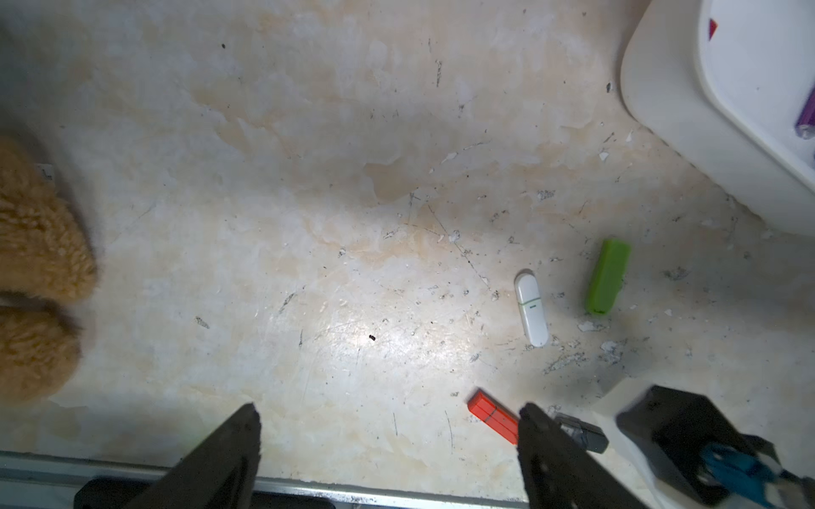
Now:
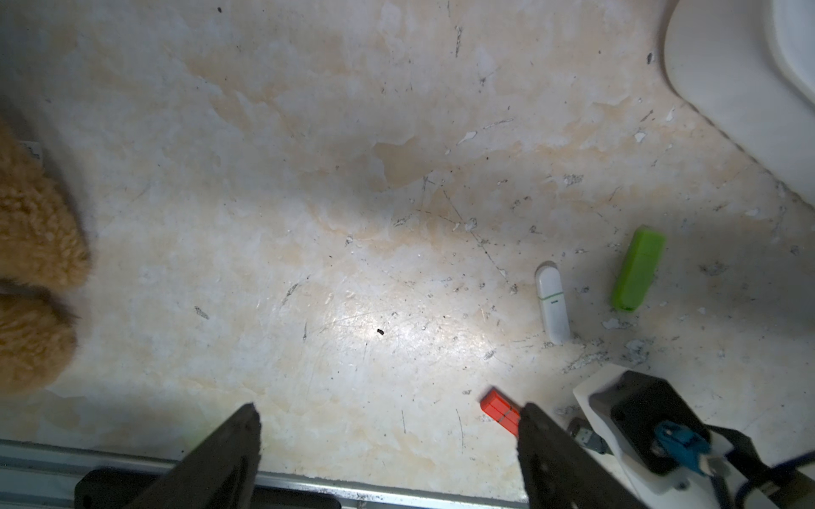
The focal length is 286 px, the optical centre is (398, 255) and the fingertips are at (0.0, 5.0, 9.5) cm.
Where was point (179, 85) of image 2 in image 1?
[185, 112]
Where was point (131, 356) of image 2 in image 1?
[133, 365]
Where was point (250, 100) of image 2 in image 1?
[250, 126]
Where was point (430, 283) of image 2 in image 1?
[418, 291]
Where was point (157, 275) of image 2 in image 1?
[160, 287]
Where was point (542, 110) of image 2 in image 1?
[515, 133]
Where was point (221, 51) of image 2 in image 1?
[224, 82]
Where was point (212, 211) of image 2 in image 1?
[214, 226]
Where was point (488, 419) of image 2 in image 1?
[476, 419]
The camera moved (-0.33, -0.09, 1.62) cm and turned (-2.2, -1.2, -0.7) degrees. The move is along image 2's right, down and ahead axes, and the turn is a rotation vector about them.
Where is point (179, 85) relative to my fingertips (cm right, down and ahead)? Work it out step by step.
Match in image 1: (185, 112)
Lens distortion: small
With the camera's turn undone = (185, 112) rotated by (2.2, 1.2, 0.7) degrees = (192, 98)
Parallax in x = 192 - 179 = 13 px
Pixels from centre = 192 - 398 = -206 px
Depth = (focal length × move right - pixels from centre × move ahead) / parallax = (286 × (-0.33) - (-206) × 1.62) / 13 = (-94.38 - (-333.72)) / 13 = 239.34 / 13 = 18.4 cm
Right of the camera ≈ -14.1 cm
Down from the camera ≈ -10.3 cm
Offset = (right, down, depth) - fingertips = (-14.1, -10.3, 18.4) - (0.0, 5.0, 9.5) = (-14.1, -15.3, 8.9) cm
Between the fingers? no
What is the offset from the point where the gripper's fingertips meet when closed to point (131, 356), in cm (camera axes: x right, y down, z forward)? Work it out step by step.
Match in image 1: (133, 365)
Lens distortion: small
With the camera's turn undone = (133, 365) rotated by (2.2, 1.2, 0.7) degrees = (146, 348)
Parallax in x = 146 - 131 = 15 px
Pixels from centre = 146 - 398 = -252 px
Depth = (focal length × move right - pixels from centre × move ahead) / parallax = (286 × (-0.33) - (-252) × 1.62) / 15 = (-94.38 - (-408.24)) / 15 = 313.86 / 15 = 20.9 cm
Right of the camera ≈ -19.6 cm
Down from the camera ≈ 6.9 cm
Offset = (right, down, depth) - fingertips = (-19.6, 6.9, 20.9) - (0.0, 5.0, 9.5) = (-19.6, 1.9, 11.4) cm
Between the fingers? no
